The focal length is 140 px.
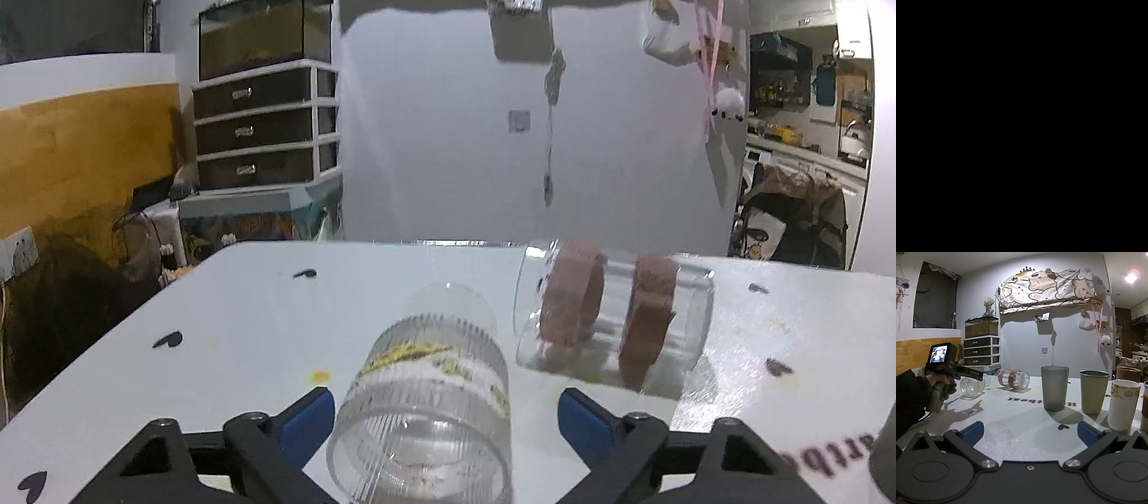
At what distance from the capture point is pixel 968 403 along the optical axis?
0.451 m

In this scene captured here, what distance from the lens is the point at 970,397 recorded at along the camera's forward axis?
510 mm

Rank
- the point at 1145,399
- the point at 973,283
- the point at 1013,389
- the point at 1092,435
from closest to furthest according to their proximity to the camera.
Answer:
1. the point at 1092,435
2. the point at 1145,399
3. the point at 1013,389
4. the point at 973,283

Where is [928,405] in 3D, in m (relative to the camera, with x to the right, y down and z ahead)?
(-0.226, 0.061, 0.289)

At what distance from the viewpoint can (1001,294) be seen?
1343 mm

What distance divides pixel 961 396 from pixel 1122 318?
369.2cm

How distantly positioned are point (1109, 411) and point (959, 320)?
1878 millimetres

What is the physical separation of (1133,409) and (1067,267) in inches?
59.07

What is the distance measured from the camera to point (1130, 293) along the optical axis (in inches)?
67.00

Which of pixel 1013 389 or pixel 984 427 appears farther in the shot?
pixel 1013 389

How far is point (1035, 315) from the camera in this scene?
51.85 inches

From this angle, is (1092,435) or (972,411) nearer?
(1092,435)

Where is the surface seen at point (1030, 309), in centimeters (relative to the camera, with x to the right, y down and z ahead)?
(6.9, -66.5, 130.0)

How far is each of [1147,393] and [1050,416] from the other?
239 mm

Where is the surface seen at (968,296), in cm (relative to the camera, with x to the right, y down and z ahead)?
(-69.1, -103.7, 153.2)

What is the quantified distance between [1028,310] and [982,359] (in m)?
0.662

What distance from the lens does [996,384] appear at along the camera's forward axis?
694 mm

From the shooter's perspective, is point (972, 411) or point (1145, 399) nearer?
point (1145, 399)

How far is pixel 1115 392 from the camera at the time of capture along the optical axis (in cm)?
23.9

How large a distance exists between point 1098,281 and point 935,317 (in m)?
1.740

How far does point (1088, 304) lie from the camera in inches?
43.94

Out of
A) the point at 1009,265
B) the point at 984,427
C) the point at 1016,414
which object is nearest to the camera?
the point at 984,427

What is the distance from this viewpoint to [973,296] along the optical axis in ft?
4.957
